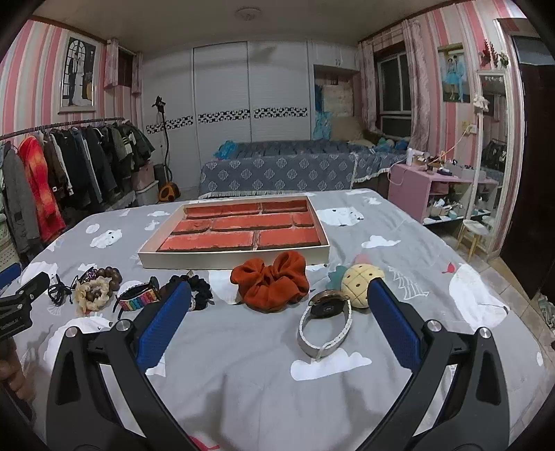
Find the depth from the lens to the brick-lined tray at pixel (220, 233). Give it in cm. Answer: 44.0
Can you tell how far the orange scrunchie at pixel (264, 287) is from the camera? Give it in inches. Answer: 10.0
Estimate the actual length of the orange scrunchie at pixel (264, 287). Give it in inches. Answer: 3.3
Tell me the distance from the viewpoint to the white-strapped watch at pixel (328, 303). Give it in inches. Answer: 8.7
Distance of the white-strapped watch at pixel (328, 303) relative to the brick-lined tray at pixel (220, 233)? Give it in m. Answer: 0.288
